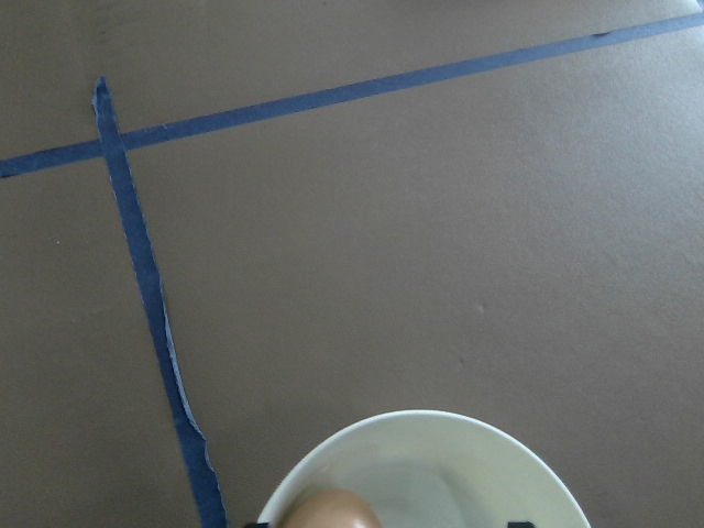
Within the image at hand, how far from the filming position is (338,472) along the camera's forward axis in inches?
7.76

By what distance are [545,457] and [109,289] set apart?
0.20 m

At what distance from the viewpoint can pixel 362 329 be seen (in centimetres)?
23.5

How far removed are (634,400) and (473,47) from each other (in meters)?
0.22

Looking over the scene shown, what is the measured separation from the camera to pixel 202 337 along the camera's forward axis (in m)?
0.22

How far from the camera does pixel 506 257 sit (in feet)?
0.85

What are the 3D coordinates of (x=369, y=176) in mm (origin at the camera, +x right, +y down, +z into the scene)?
(9, -47, 265)

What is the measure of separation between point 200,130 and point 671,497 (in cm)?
28.2

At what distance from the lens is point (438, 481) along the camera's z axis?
206mm

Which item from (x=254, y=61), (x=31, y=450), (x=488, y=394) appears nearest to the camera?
(x=31, y=450)

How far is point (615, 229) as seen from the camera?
27.6 centimetres

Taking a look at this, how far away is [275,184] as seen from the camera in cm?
25.5

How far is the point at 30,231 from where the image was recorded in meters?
0.23

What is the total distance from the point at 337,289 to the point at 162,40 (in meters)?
0.17

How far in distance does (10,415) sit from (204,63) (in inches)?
7.56

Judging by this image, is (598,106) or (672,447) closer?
(672,447)

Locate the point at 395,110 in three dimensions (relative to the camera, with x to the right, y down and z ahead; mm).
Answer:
(24, -87, 283)

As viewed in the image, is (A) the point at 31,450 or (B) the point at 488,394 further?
(B) the point at 488,394

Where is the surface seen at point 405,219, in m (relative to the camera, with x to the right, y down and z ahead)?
(0.027, -0.024, 0.259)

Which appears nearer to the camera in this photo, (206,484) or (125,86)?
(206,484)

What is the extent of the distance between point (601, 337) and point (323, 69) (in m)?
0.20

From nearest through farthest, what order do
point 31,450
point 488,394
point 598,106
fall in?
1. point 31,450
2. point 488,394
3. point 598,106

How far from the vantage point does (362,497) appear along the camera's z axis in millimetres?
198
